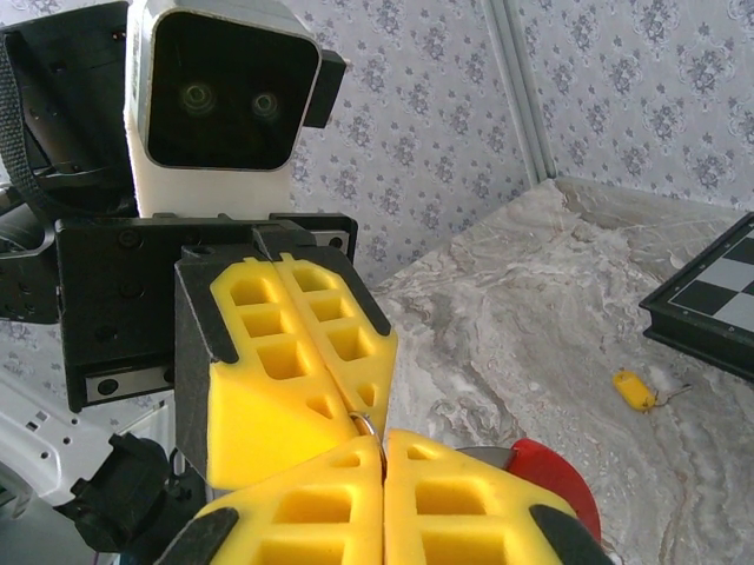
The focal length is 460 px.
Q1. Say the gripper slides left. Does it end up farther from the chessboard at pixel [702, 308]?
A1. Yes

Q2. Determine whether the yellow key must be displaced right or left in the image frame to align with the gripper.
A2. Left

